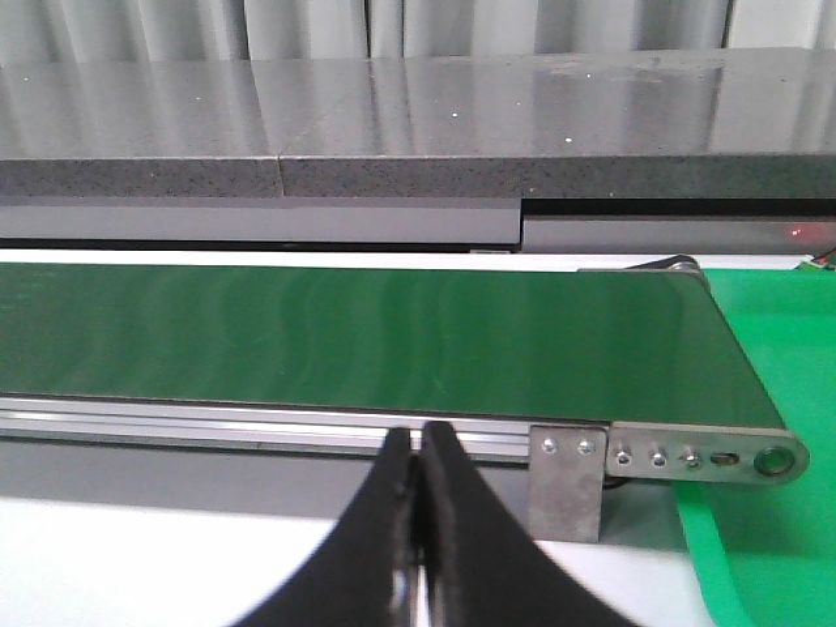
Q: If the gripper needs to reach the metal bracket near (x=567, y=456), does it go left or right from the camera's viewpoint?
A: right
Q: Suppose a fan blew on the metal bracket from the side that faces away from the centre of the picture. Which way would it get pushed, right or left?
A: left
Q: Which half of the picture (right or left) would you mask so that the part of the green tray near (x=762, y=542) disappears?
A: right
